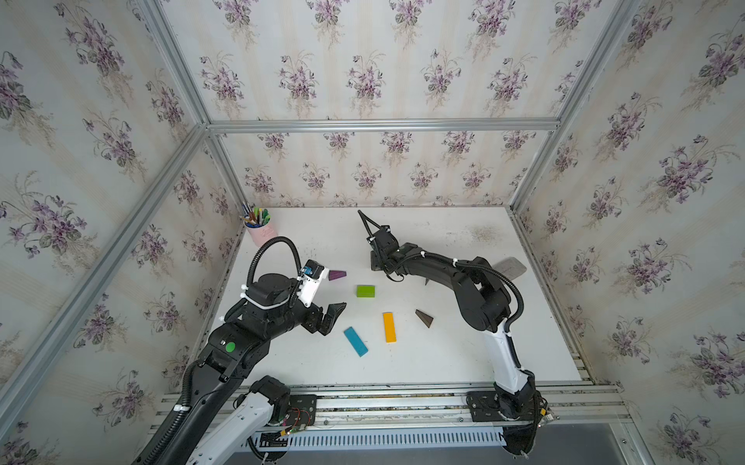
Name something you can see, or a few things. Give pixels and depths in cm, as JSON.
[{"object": "teal long block", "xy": [350, 332], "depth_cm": 87.1}, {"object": "yellow long block", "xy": [387, 317], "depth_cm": 90.7}, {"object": "coloured pens bunch", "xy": [253, 217], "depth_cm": 104.1}, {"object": "brown triangle block", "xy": [427, 320], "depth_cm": 88.2}]
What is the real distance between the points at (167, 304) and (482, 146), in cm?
114.7
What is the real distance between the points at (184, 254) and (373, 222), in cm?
59.8
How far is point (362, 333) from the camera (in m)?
0.877
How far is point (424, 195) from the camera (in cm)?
122.6
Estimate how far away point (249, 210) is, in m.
1.033
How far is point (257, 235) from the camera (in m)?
1.021
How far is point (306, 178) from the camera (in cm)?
115.7
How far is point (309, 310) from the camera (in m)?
0.587
